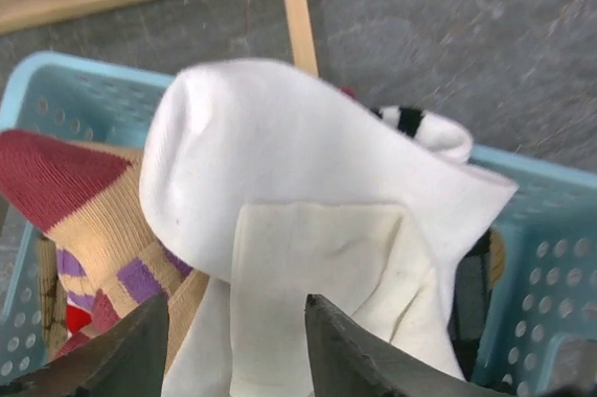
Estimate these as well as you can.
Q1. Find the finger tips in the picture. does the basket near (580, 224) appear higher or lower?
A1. Higher.

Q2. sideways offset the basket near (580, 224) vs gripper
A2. 16.1 cm right.

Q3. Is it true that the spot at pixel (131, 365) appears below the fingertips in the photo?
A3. Yes.

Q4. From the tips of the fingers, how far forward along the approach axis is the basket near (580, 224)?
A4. 6.1 cm.

